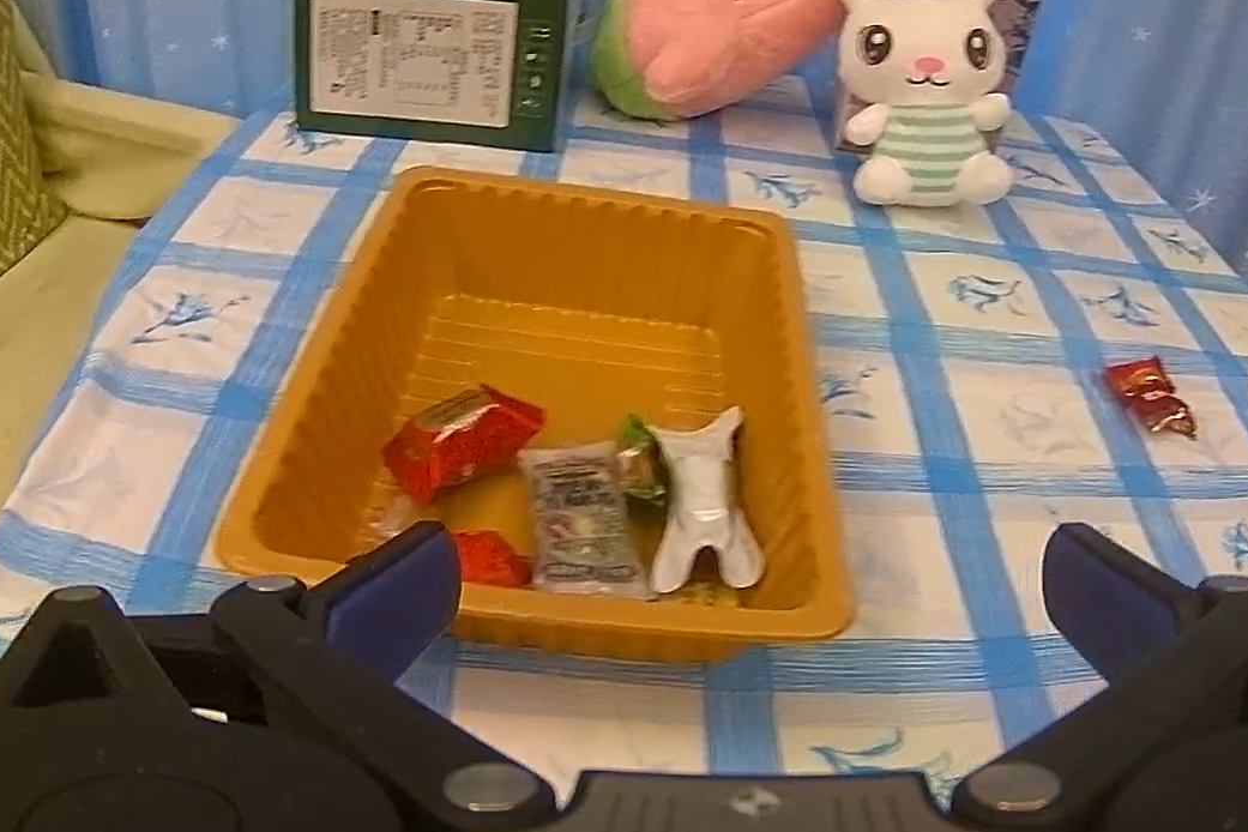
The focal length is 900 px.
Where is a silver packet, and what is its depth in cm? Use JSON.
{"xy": [580, 516], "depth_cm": 34.6}
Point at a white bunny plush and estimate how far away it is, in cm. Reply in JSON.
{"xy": [928, 84], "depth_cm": 61.2}
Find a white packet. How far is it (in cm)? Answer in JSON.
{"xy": [709, 504], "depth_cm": 36.2}
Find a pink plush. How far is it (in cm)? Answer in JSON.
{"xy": [718, 24], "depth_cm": 65.6}
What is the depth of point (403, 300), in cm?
42.1
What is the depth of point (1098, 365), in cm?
53.7
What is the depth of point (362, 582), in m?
0.10
